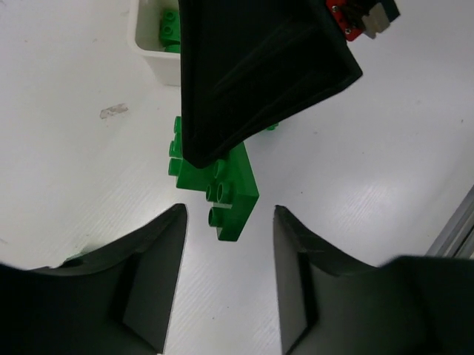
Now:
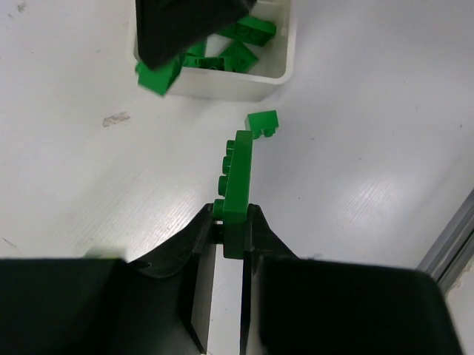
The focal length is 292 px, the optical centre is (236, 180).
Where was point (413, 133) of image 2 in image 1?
[415, 128]
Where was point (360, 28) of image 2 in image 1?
hidden
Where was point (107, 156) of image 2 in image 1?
[105, 149]
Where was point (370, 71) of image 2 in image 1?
[373, 65]
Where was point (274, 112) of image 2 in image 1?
hidden
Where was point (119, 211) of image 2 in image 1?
[117, 205]
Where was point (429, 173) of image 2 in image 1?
[431, 168]
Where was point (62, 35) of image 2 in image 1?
[57, 23]
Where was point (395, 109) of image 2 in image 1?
[398, 103]
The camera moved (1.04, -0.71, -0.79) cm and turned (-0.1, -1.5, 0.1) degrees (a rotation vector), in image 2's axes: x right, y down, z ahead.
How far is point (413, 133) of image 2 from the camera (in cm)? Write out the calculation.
Same point in image 1: (415, 128)
Lens distortion: small
With the camera's turn undone = (415, 128) rotated by (0.1, 1.5, -0.1) degrees = (426, 126)
Parallax in x = 426 - 413 = 13 px
Pixels from centre = 426 - 236 = 190 px
Depth = (focal length × move right - pixels from centre × move ahead) / parallax = (292 × 1.04 - 190 × (-0.79)) / 13 = (303.68 - (-150.1)) / 13 = 453.78 / 13 = 34.9 cm
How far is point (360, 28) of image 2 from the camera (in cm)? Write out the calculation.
Same point in image 1: hidden, so can't triangulate
Estimated depth ≈ 36.0 cm
